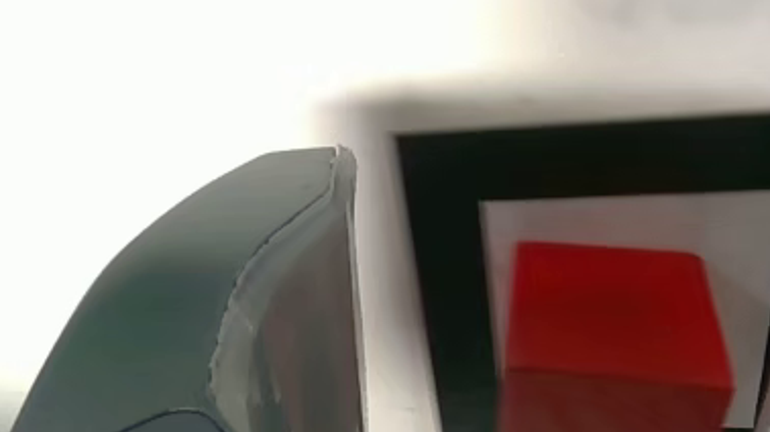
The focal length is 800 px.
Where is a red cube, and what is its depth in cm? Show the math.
Location: (616, 386)
Endpoints: (504, 358), (730, 373)
Apparent size = √((730 - 504)² + (373 - 358)²) = 226 px
Real size ≈ 4.1 cm
Depth = focal length · real size / apparent size = 800 · 4.1 / 226 = 14.5 cm
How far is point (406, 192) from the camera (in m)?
0.18
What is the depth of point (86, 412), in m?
0.08
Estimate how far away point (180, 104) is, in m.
0.18
